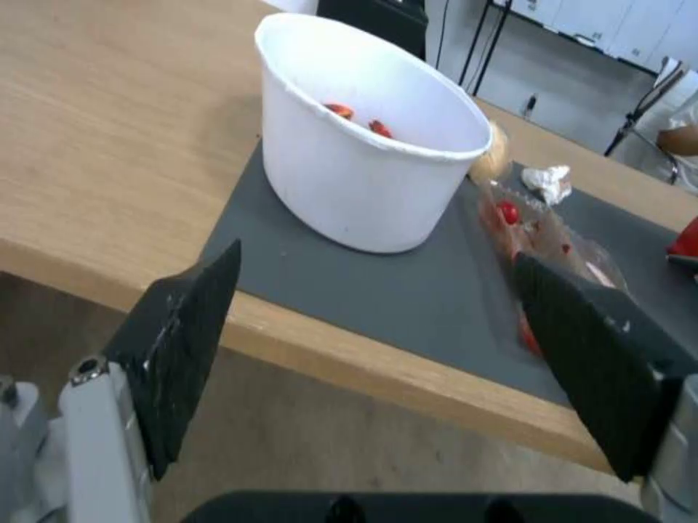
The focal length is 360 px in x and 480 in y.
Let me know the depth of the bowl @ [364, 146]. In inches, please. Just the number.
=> 9.6
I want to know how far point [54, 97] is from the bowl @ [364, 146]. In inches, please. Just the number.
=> 11.5
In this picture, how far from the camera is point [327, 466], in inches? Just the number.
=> 39.1
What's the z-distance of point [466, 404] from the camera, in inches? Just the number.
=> 9.9
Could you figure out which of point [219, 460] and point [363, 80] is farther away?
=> point [219, 460]
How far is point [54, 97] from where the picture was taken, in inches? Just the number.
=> 12.6
